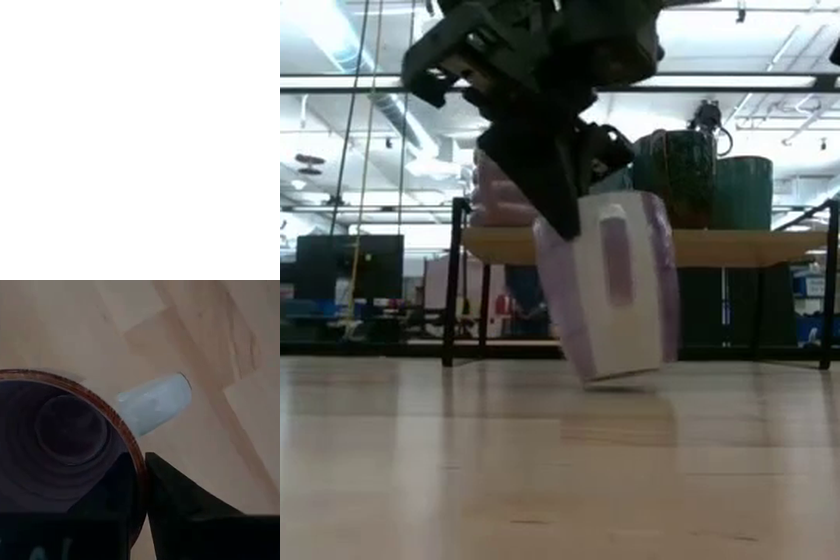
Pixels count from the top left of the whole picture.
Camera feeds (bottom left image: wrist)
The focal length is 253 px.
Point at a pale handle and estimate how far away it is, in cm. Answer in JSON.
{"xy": [152, 405], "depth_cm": 19.8}
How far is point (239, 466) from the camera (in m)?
0.20
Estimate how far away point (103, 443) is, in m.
0.17
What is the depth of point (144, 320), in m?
0.20
